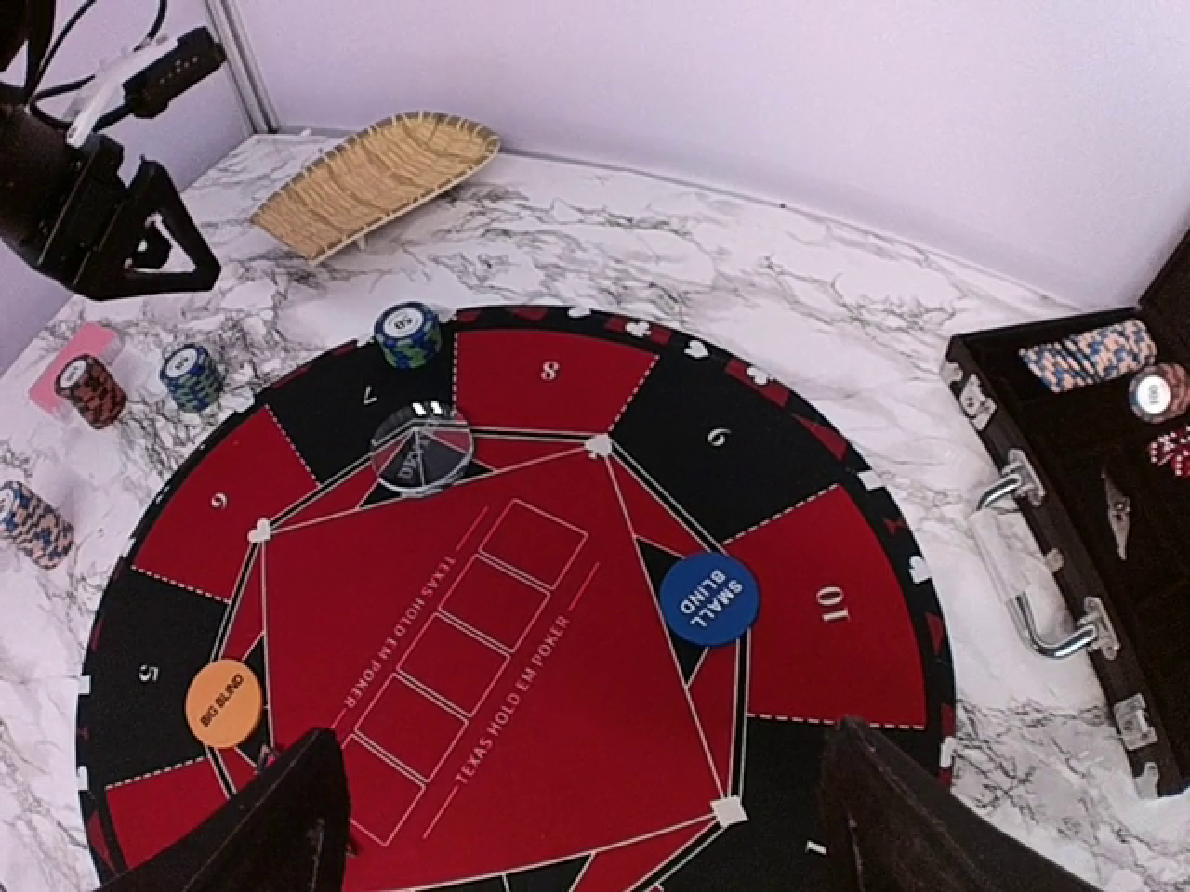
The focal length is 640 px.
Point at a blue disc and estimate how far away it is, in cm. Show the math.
Position in the image: (709, 590)
Endpoints: (662, 609), (757, 590)
Span in the image = √((757 - 662)² + (609 - 590)²) = 97 px
True span ≈ 4.7 cm
Distance from the camera = focal length × true span / span in the image = 640 × 4.7 / 97 = 31.0 cm
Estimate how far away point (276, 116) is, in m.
0.69
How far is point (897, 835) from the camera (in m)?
0.07
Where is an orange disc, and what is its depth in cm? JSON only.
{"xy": [225, 701], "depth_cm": 27.8}
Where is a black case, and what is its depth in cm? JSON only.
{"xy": [1075, 435], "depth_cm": 31.0}
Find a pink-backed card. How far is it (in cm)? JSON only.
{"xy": [93, 339], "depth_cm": 45.0}
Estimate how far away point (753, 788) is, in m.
0.25
